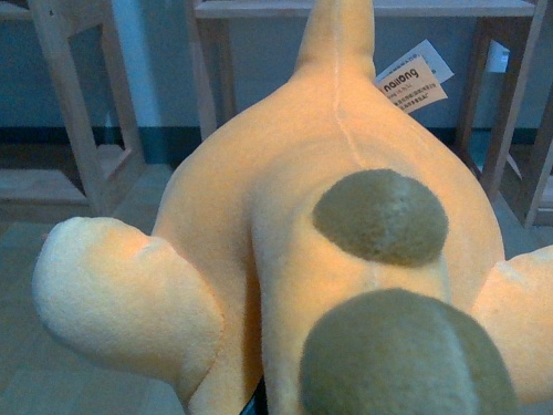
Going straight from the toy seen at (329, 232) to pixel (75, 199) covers 1069 mm.
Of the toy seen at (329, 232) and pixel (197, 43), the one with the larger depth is pixel (197, 43).
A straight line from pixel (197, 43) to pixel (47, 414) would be 673 mm long.
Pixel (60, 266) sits 118 mm from the camera.
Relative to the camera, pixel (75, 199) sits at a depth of 1030 mm.
